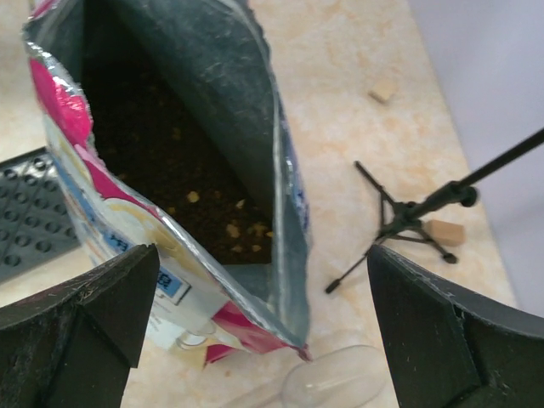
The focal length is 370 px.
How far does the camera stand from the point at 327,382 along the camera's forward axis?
0.416 metres

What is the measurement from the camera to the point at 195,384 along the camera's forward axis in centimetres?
38.8

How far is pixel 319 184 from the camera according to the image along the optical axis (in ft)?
1.657

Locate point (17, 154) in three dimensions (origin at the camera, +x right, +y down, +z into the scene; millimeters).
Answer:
(-304, -60, 434)

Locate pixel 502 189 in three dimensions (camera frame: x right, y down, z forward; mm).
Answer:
(329, -21, 522)

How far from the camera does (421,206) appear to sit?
1.300ft

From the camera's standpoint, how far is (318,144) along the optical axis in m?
0.528

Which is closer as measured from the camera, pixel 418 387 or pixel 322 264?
pixel 418 387

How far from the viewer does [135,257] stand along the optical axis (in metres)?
0.130

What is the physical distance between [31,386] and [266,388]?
1.236 feet

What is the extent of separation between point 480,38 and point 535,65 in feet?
0.343

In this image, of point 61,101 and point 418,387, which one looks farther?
point 61,101

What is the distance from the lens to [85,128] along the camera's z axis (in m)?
0.128

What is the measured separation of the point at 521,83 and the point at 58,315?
58.3cm

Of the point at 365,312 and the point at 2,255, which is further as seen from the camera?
the point at 365,312

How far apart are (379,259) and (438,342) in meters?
0.048

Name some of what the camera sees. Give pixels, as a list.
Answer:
- clear scoop (334, 382)
- kibble (164, 171)

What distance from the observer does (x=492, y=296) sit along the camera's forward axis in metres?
0.502
